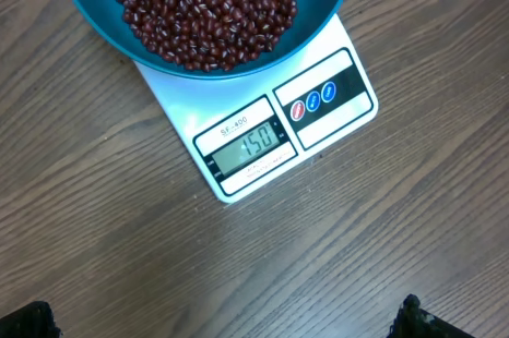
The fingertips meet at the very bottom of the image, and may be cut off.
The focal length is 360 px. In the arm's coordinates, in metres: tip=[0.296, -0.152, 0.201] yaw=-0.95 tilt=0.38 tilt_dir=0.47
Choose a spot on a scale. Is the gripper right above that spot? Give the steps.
Scale: pixel (197, 98)
Going straight down, the gripper lands at: (214, 217)
Gap right in the image ≈ -0.014 m
Gap up in the image ≈ 0.095 m
Image right, in the arm's axes = (cos(yaw), sin(yaw)) = (cos(-0.95), sin(-0.95)) = (0.582, -0.813)
Image up, in the arm's axes = (-sin(yaw), cos(yaw)) = (0.813, 0.582)
Move = gap right * image right + gap up * image up = -0.014 * (0.582, -0.813) + 0.095 * (0.813, 0.582) = (0.069, 0.067) m
Target = tip + move = (0.296, -0.152) + (0.069, 0.067) = (0.365, -0.085) m
Length of the move = sqrt(0.069^2 + 0.067^2) = 0.096 m
Lined up (within 0.02 m)? 0.096 >= 0.02, so no
